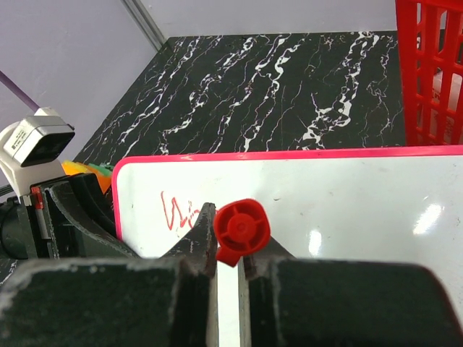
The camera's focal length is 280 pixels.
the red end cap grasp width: 0.6 inches
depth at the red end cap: 3.2 inches
